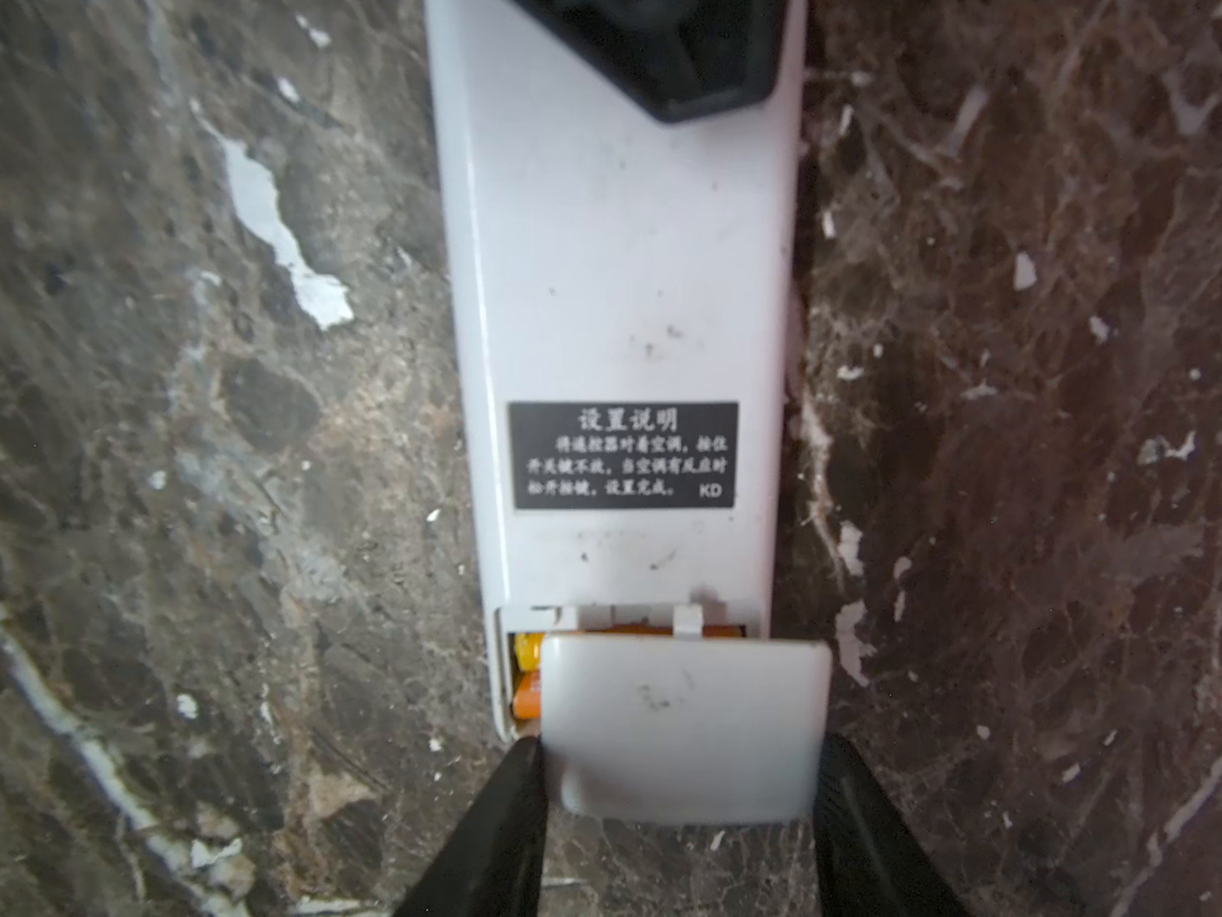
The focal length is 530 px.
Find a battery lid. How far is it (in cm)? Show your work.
Location: (683, 727)
Opposite edges: (541, 725), (823, 736)
Span in pixels = √((823 - 541)² + (736 - 725)²) = 282 px
Real span ≈ 4.8 cm
Distance from the camera = focal length × real span / span in pixels = 530 × 4.8 / 282 = 9.0 cm
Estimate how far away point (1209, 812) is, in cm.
14.2
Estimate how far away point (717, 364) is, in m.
0.084
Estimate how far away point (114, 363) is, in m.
0.095
